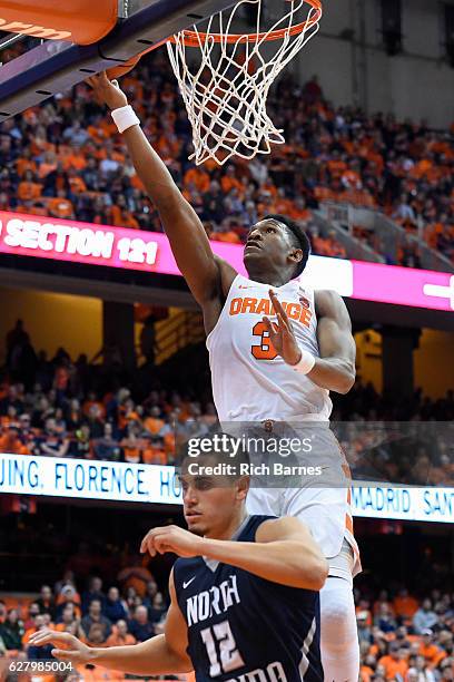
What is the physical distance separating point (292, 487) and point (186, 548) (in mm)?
1478

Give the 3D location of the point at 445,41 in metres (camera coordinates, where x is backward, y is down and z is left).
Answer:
(-26.45, -5.97, -4.37)

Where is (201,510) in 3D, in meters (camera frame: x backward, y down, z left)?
(-3.54, 0.45, 0.07)

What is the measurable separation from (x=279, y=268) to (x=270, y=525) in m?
1.62

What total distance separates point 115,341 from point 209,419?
3.62m

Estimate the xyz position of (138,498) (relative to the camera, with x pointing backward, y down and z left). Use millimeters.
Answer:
(-15258, 1816, 1020)

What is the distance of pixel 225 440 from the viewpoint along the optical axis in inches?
143

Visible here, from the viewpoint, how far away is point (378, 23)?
25.8 m

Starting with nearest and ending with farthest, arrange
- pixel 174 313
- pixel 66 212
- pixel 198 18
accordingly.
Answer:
1. pixel 198 18
2. pixel 66 212
3. pixel 174 313

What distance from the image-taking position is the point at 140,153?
473 centimetres

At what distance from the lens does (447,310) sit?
736 inches

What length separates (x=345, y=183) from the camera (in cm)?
2131

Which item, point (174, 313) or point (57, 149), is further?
point (174, 313)

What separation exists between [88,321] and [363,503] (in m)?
8.44

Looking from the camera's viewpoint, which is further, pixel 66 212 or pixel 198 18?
pixel 66 212

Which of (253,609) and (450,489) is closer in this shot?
(253,609)

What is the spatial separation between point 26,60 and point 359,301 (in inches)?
539

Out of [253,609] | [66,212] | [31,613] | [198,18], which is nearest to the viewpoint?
[253,609]

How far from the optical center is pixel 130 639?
13.2 metres

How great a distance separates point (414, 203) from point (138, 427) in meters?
7.66

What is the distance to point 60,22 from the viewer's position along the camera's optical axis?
4480mm

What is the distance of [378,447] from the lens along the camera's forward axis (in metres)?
7.47

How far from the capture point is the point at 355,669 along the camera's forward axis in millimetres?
4562
